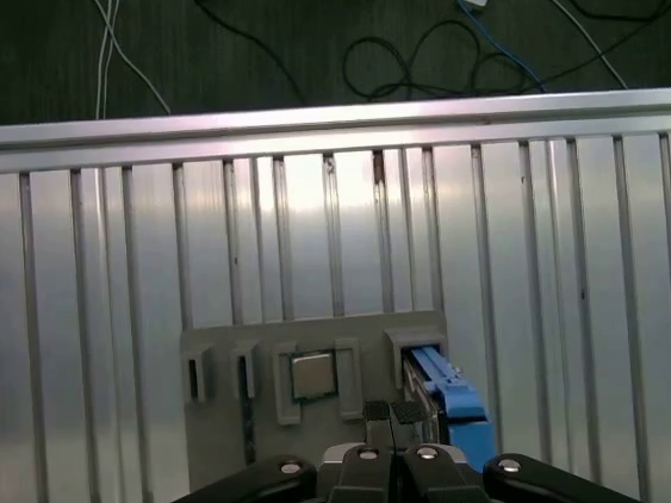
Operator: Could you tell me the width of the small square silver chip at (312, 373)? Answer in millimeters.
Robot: 32
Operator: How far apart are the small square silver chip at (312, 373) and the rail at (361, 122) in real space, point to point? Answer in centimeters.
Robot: 20.1
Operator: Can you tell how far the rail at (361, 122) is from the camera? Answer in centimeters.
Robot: 38.1
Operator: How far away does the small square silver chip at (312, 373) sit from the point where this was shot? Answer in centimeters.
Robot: 35.7
